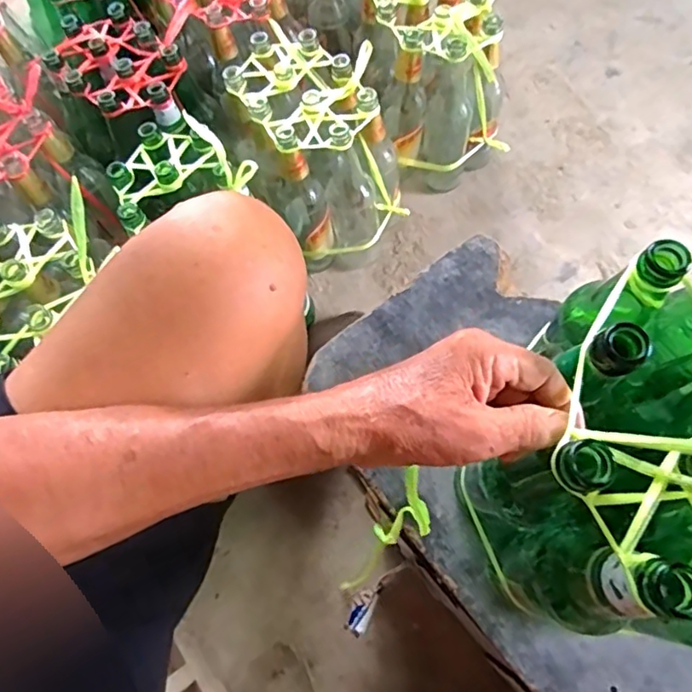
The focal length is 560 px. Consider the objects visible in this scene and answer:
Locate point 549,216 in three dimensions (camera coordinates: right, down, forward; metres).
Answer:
(0.343, -0.219, 0.941)

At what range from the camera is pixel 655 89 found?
1042 mm

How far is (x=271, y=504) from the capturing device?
30.53 inches

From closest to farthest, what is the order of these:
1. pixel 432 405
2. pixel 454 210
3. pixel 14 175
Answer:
pixel 432 405, pixel 14 175, pixel 454 210

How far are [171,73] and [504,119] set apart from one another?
1.991ft

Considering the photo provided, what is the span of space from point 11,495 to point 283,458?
0.419ft

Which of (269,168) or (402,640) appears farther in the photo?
(269,168)

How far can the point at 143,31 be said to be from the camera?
2.570 ft

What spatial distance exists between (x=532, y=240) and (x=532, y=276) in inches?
2.48

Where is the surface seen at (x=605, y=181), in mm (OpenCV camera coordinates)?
(454, -290, 973)

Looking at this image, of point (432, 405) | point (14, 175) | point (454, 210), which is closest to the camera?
point (432, 405)

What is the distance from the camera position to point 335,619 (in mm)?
729

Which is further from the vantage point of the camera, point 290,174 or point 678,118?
point 678,118

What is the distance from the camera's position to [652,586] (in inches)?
11.38

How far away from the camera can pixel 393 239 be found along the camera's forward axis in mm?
931

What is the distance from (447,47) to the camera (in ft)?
2.48

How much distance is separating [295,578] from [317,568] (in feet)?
0.10

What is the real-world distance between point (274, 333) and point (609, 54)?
3.610 feet

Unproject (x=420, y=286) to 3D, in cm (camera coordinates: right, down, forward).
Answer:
(8.5, -6.9, 63.9)

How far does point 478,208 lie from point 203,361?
738mm

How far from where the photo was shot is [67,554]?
294 mm

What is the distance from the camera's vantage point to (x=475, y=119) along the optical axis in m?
0.89

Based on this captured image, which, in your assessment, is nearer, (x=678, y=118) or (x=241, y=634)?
(x=241, y=634)
